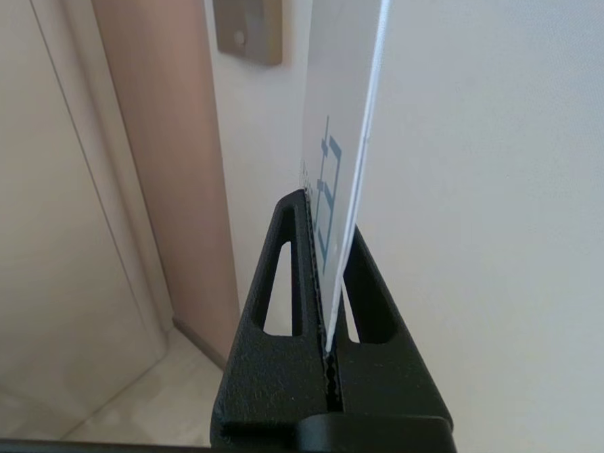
(1) How far into the scene is point x=426, y=8, counting from the camera? Roughly is fine. Say it as you would aloud.
Solution: Three hundred three millimetres.
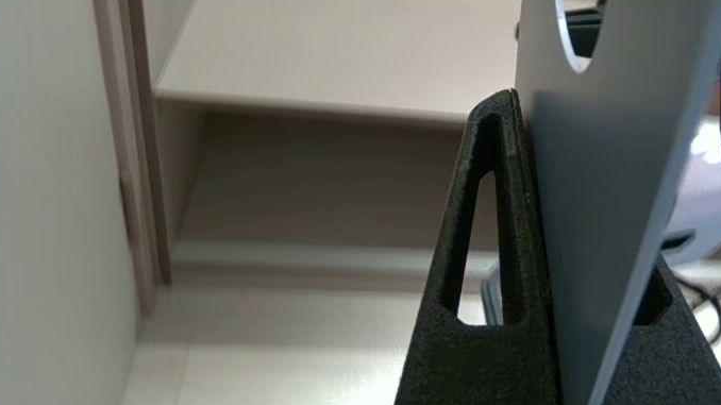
(2) How far into the scene is point x=190, y=13, counting from the camera? Roughly is fine. Say it as you would aloud.
Solution: One thousand seventy-two millimetres.
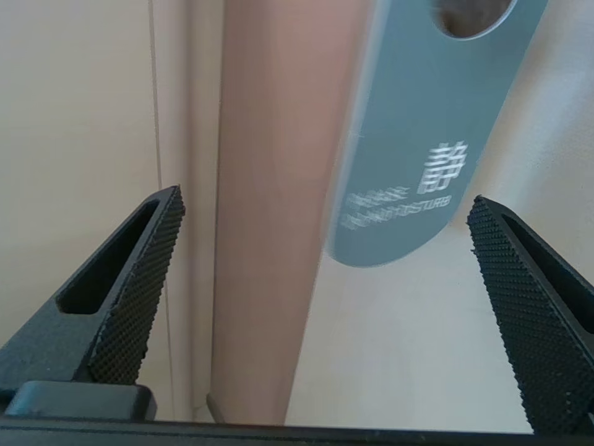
(3) How far into the scene is point x=466, y=251, counting from the camera? Roughly is fine. Say it as you would aloud.
Solution: Two hundred forty-one millimetres.
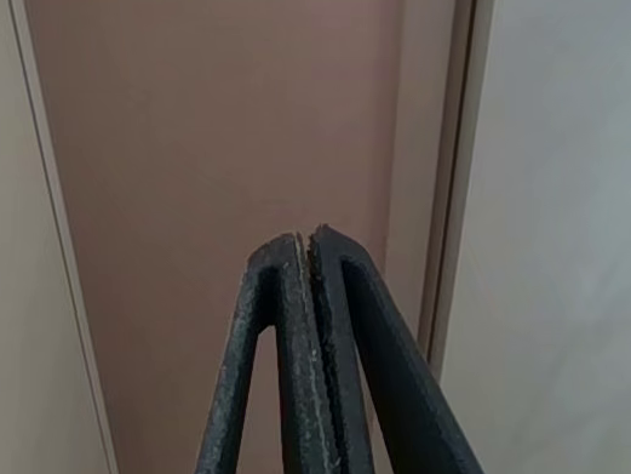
(4) How far into the scene is point x=201, y=66, counting from the camera? Roughly is fine. Say it as you would aloud.
Solution: Seven hundred eleven millimetres.
